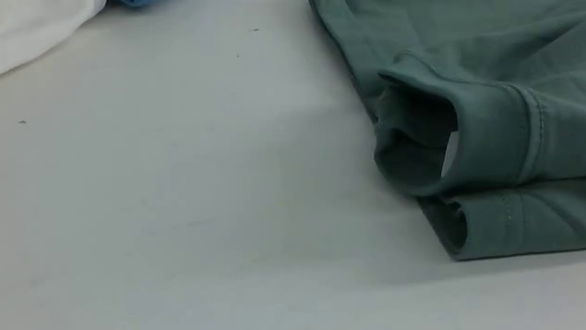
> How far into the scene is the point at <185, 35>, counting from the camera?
That's 468 millimetres.
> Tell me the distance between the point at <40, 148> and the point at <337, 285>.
It's about 161 millimetres.
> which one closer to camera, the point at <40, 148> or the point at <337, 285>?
The point at <337, 285>, by the look of it.
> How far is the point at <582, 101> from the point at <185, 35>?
Close to 220 millimetres.
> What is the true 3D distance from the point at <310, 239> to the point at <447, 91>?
Estimated: 76 millimetres.
